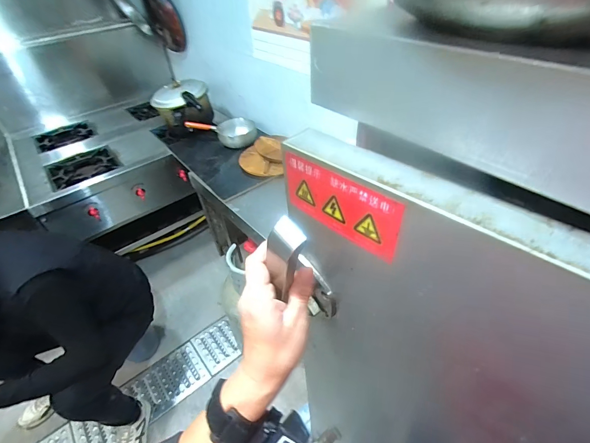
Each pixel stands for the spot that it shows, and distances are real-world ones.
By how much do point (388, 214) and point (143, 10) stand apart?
6.838 ft

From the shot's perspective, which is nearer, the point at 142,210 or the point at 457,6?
the point at 457,6

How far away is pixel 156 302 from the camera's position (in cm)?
167.6

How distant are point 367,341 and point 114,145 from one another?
5.280 ft

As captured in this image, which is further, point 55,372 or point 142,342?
point 142,342

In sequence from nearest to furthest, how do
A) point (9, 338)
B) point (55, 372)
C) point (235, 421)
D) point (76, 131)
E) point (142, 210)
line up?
point (235, 421), point (55, 372), point (9, 338), point (142, 210), point (76, 131)

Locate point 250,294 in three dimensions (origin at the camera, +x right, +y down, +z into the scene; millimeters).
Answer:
(-42, 69, 301)

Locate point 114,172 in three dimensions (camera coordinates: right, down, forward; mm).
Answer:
(-862, -233, 1526)

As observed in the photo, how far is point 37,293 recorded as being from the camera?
0.940m

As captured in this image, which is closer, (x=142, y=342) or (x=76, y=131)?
(x=142, y=342)

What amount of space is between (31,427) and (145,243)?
0.999m

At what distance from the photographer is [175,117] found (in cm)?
157.8

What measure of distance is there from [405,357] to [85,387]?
1185 mm

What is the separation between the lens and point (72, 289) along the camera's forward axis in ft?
3.344

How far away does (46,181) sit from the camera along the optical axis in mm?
1508

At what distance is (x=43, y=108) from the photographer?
224.7 centimetres

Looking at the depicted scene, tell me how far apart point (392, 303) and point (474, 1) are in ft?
4.221

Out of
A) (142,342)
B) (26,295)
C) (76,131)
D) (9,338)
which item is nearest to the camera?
(26,295)

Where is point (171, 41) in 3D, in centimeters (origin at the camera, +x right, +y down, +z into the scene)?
(-73.7, -107.7, 190.8)

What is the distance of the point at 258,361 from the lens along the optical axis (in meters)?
0.297

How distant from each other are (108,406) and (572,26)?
1.534m

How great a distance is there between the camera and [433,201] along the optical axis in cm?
20.8

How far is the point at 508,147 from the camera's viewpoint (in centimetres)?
19.0
